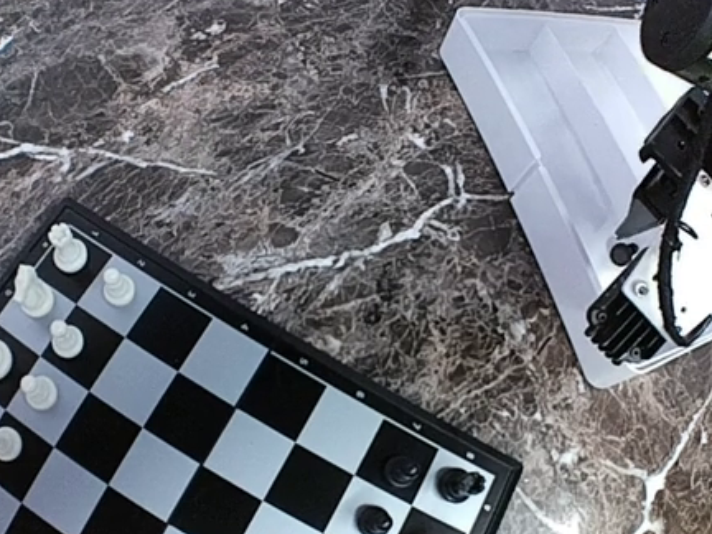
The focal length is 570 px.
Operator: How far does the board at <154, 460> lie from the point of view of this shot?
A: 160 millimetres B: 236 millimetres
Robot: B
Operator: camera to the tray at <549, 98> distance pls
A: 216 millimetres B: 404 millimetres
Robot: B
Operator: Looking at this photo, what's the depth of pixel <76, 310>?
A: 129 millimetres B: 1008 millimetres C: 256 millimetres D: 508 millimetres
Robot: C
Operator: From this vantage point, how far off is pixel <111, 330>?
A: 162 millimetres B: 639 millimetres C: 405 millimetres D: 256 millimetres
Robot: D
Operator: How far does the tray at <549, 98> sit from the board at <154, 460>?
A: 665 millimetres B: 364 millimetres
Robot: B
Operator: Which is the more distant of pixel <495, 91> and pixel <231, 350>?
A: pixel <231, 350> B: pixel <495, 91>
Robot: B
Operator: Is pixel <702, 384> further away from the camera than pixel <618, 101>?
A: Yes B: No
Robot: B
